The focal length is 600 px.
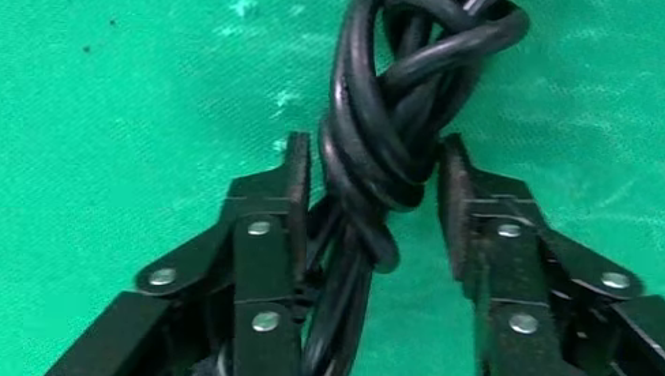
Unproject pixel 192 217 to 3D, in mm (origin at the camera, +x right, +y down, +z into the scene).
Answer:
(-45, 9, 192)

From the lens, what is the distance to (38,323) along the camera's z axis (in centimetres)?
20.8

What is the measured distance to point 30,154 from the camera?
0.190 m

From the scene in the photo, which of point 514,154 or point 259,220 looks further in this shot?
point 514,154

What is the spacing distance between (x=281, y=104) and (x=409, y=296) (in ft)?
0.242

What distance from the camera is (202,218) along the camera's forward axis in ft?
0.629

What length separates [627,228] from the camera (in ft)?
0.592

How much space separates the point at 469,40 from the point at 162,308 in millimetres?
90

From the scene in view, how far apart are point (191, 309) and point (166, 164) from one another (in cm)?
8.6

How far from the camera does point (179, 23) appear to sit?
17.4cm

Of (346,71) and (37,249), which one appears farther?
(37,249)

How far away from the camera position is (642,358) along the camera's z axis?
0.099 meters

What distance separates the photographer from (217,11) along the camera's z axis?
0.172 meters

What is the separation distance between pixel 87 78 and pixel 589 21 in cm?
15.0

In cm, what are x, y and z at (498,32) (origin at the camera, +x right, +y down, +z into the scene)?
(3.9, -3.7, 13.8)

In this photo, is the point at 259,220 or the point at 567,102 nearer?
the point at 259,220

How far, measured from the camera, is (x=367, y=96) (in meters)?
0.142

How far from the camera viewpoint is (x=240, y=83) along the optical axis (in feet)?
0.583

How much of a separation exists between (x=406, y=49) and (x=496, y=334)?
80 millimetres

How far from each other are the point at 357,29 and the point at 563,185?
8.2 cm

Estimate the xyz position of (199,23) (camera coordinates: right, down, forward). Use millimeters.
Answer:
(-39, -49, 173)
